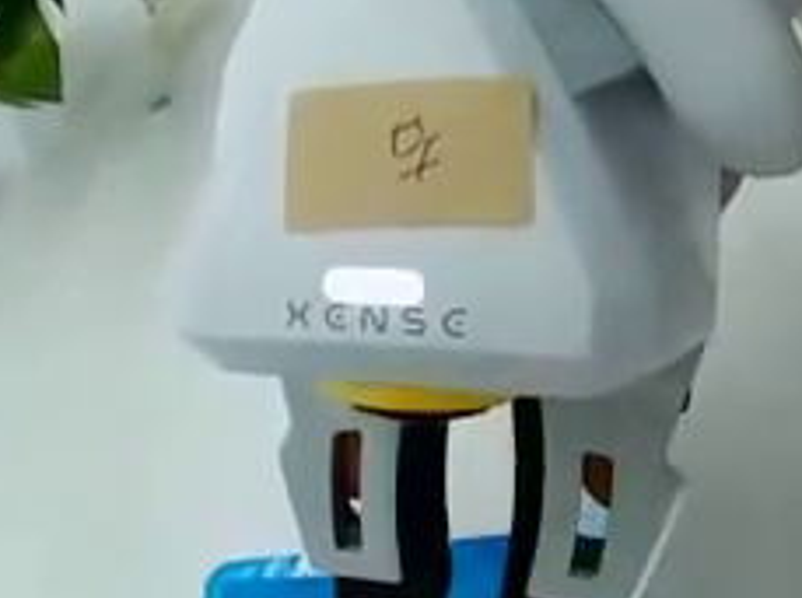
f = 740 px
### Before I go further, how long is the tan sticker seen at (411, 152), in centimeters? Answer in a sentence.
From one end to the other, the tan sticker seen at (411, 152) is roughly 2.5 cm.

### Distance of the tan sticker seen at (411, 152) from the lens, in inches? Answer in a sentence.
The z-distance from the camera to the tan sticker seen at (411, 152) is 2.8 in.

